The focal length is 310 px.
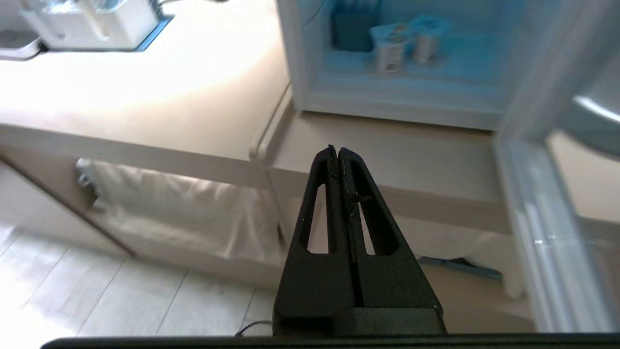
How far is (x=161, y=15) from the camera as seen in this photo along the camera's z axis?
2.897 ft

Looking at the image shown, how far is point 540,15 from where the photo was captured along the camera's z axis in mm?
381

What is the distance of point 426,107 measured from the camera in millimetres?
516

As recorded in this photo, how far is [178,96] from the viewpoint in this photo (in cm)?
67.7

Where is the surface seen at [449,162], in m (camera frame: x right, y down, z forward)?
(0.223, -0.021, 0.503)

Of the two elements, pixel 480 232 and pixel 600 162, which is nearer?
pixel 600 162

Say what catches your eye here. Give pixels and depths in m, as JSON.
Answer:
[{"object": "door", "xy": [533, 233], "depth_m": 0.363}, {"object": "fridge", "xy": [294, 62], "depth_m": 0.503}, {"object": "cups", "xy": [395, 46], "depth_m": 0.528}]

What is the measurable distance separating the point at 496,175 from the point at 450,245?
0.359 metres

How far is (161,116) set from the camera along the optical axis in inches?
25.19

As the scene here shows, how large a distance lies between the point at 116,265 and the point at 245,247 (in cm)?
86.9

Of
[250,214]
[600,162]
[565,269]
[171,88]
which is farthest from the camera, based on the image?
[250,214]

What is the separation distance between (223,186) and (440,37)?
25.69 inches

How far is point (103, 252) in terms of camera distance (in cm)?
148.9

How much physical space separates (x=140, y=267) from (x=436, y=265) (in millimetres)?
1263

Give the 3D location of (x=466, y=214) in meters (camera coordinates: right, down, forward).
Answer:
(0.247, 0.063, 0.498)

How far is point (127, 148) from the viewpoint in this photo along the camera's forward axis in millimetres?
620

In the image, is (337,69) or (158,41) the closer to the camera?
(337,69)

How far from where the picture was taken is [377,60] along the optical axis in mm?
562
